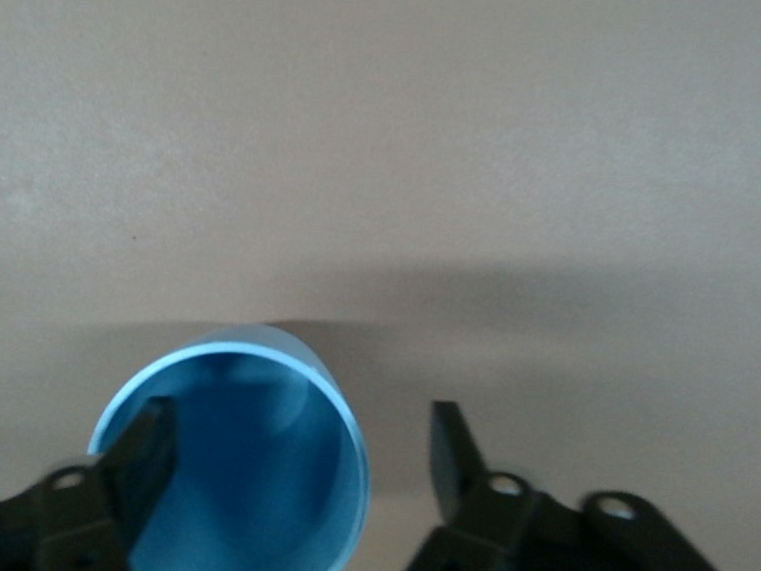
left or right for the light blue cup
Left
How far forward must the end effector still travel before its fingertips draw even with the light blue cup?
5.3 centimetres
